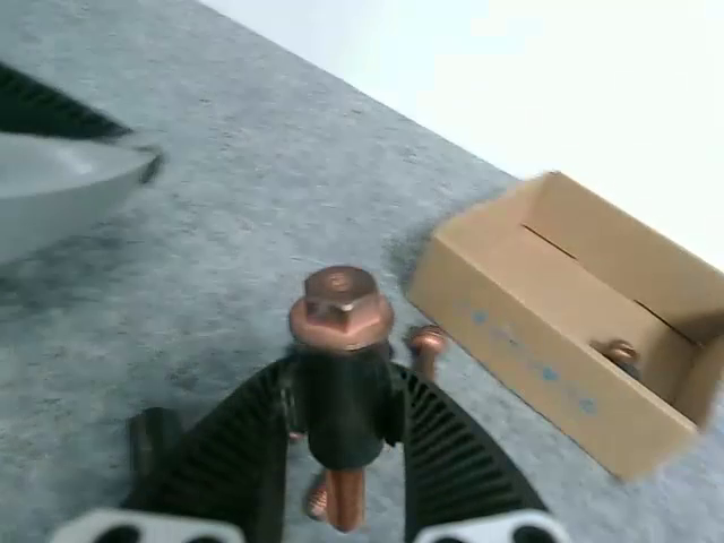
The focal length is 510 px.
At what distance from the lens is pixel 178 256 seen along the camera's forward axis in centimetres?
27.1

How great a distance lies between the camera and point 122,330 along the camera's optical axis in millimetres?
230

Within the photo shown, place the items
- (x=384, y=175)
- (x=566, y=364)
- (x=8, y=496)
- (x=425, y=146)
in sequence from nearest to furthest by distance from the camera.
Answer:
(x=8, y=496)
(x=566, y=364)
(x=384, y=175)
(x=425, y=146)

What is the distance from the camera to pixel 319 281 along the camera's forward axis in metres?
0.11

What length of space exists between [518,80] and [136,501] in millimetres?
426

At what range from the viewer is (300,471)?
205 mm

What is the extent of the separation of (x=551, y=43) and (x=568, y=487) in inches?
12.87

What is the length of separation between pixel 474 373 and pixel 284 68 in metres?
0.36

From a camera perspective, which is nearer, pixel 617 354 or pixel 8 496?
pixel 8 496

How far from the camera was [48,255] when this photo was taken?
0.25m

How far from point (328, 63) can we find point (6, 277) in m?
0.36

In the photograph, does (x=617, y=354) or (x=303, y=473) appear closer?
(x=303, y=473)

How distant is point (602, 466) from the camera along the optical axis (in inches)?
9.66

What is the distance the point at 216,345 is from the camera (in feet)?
0.78

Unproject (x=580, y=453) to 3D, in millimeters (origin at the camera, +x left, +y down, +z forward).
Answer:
(-99, 87, 248)

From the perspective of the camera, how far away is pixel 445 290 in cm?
27.1

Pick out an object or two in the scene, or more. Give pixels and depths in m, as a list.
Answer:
- black sleeve (341, 422): 0.111 m
- copper bolt (341, 309): 0.102 m

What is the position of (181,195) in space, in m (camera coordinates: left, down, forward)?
(0.117, -0.046, 0.308)
